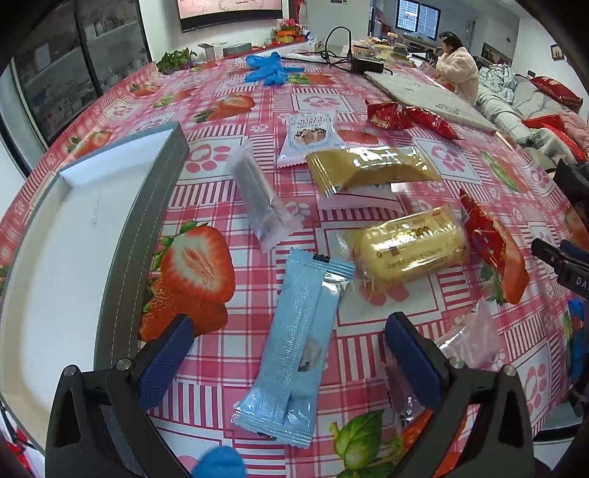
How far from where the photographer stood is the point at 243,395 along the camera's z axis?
0.306ft

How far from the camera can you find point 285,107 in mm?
240

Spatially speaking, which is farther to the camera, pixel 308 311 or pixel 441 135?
pixel 441 135

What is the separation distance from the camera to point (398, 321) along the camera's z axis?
94 millimetres

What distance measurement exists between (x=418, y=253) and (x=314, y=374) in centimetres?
8.6

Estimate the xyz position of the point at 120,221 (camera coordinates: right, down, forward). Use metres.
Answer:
(-0.140, -0.025, 0.149)

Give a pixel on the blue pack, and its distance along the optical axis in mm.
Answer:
[294,350], 98 mm

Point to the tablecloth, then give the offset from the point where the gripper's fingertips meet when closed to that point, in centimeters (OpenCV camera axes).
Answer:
[368,368], offset (4.0, 2.5, -3.2)

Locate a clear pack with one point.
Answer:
(259,200)

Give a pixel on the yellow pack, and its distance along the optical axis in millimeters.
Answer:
(409,244), 118 millimeters

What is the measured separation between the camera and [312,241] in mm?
138

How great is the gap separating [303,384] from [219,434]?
5.2 cm

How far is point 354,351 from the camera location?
10.4cm

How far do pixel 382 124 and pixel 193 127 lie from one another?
0.220 m

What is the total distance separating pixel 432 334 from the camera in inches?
4.12

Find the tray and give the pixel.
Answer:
(55, 275)

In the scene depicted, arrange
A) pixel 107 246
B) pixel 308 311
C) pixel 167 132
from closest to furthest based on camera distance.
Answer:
pixel 308 311 < pixel 107 246 < pixel 167 132

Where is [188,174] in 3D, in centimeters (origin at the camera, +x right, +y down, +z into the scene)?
(-8.8, -6.7, 17.5)

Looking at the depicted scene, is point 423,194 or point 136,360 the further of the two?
point 423,194

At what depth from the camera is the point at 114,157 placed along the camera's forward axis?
0.173m

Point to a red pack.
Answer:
(495, 249)

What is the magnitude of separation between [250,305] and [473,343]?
127 mm

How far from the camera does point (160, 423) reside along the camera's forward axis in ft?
0.264
